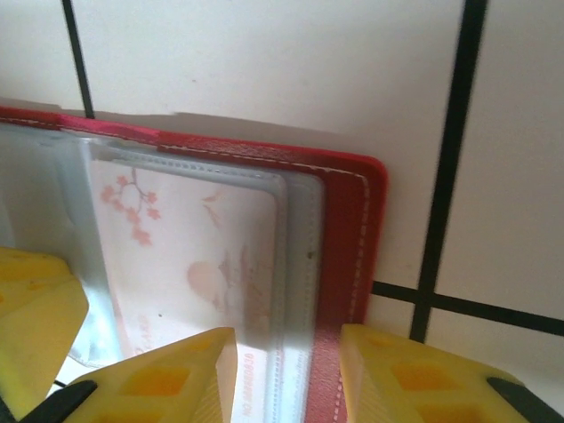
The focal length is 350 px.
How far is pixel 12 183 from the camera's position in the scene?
125 mm

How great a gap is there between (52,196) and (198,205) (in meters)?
0.061

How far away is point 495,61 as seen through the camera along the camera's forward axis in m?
0.062

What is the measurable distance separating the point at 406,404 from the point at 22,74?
13.9 cm

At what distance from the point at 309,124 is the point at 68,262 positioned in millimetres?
102

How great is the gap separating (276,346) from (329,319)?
19 millimetres

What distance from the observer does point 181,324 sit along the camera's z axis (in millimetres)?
110

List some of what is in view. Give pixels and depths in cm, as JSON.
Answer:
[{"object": "credit card", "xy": [201, 256], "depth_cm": 9.8}]

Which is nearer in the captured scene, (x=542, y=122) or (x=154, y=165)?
(x=542, y=122)

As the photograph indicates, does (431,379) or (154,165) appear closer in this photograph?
(431,379)

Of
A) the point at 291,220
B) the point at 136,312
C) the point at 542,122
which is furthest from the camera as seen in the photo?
the point at 136,312

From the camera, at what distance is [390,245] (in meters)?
0.082

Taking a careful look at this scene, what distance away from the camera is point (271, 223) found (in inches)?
3.46

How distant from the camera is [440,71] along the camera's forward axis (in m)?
0.066

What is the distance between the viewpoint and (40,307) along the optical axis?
100 millimetres

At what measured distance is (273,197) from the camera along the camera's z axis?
86 mm

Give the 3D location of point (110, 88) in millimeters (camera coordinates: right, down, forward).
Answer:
(-48, -35, 99)

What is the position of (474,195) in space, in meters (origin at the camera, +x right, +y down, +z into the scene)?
(0.039, -0.003, 0.071)
